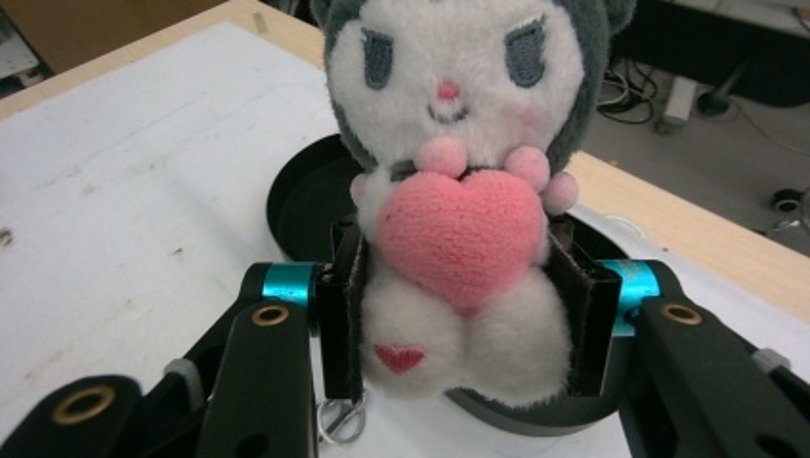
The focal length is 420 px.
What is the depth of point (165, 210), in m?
0.356
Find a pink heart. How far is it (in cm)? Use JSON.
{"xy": [459, 228], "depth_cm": 7.2}
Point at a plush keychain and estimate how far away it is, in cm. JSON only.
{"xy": [465, 77], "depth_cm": 7.7}
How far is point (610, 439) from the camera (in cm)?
24.1
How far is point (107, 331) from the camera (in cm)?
29.0
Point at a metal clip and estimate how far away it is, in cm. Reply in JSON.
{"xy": [339, 439], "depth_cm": 24.4}
